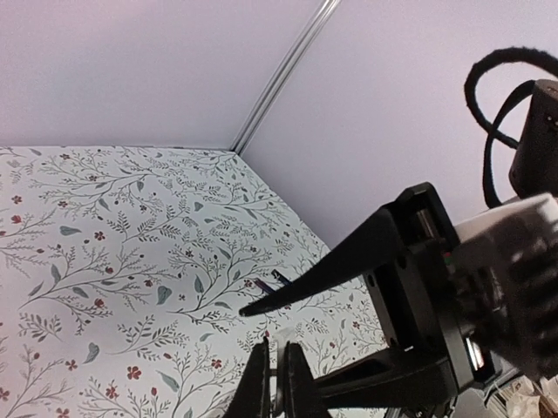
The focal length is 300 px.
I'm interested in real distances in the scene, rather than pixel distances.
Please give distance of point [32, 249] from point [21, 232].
~3.2 centimeters
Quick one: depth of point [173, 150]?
Somewhere near 66.5 centimeters.
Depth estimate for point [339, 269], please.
11.7 centimeters from the camera.
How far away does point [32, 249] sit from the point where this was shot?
Looks like 28.4 centimeters.
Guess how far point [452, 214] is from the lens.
The depth is 60.8 centimeters.
